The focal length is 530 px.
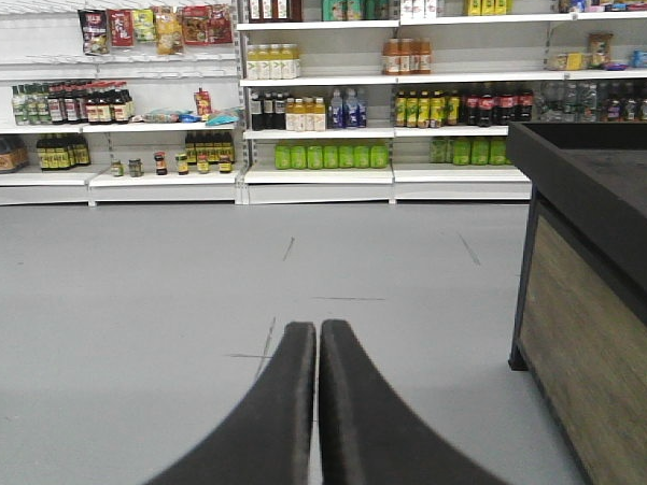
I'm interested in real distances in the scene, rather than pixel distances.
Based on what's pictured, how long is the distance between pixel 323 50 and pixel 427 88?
660 mm

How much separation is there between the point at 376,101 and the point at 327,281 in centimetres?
152.1

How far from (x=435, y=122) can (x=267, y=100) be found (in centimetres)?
97.2

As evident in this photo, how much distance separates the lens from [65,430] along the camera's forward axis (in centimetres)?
142.1

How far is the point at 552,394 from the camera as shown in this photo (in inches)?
52.30

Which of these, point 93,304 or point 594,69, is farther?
point 594,69

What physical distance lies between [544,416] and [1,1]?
3.52m

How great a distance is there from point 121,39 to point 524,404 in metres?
2.93

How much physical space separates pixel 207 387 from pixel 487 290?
3.740 feet

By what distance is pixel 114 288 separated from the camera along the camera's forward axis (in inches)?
85.66

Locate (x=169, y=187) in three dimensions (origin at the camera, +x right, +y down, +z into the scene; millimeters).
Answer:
(-908, -324, 3121)

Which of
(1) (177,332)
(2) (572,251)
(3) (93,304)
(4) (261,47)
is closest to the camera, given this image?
(2) (572,251)

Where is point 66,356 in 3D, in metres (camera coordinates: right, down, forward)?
(-0.834, 0.370, 1.738)

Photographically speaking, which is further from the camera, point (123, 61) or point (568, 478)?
point (123, 61)

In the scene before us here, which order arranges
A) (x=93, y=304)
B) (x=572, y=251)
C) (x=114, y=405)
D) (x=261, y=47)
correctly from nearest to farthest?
(x=572, y=251), (x=114, y=405), (x=93, y=304), (x=261, y=47)

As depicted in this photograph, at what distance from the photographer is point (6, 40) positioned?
3202mm

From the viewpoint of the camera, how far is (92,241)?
2.65 meters

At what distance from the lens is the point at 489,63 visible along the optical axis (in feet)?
10.26

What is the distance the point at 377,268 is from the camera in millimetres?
2307

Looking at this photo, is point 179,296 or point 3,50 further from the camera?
point 3,50

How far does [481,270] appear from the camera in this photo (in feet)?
7.45

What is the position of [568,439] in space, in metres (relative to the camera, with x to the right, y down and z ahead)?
(0.548, 0.441, 1.225)

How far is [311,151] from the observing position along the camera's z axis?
10.432ft
